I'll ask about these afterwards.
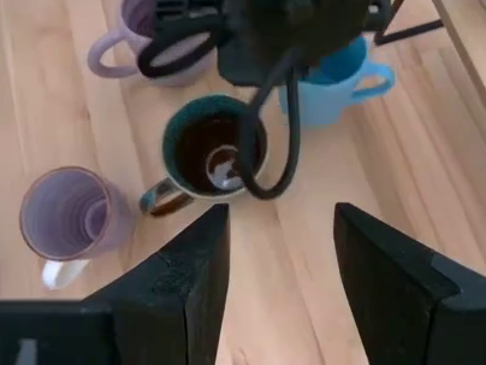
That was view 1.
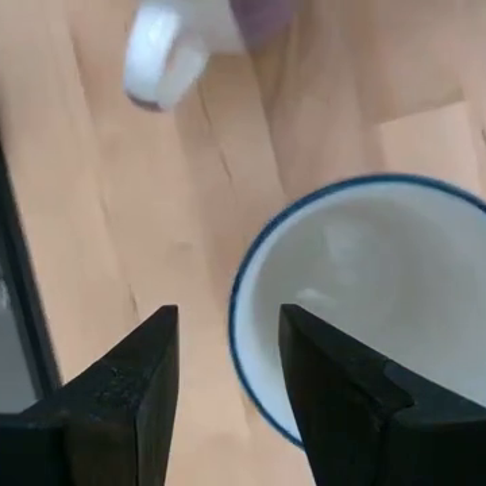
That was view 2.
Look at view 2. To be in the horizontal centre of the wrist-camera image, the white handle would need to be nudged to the right.
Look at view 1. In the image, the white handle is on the left.
